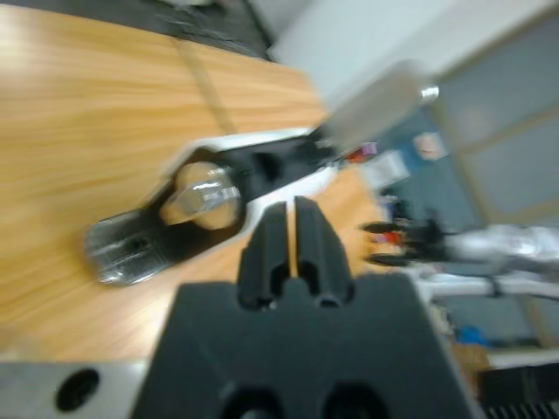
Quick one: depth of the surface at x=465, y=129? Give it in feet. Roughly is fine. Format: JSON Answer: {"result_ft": 7}
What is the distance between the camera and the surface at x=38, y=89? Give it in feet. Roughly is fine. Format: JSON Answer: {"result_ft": 1}
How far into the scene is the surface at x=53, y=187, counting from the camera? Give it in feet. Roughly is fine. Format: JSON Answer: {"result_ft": 1}
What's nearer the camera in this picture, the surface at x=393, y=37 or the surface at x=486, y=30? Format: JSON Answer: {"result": "surface at x=486, y=30"}
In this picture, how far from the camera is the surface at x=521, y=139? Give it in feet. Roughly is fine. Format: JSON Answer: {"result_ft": 6}
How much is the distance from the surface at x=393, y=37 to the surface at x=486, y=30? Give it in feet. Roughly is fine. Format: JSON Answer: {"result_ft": 2}
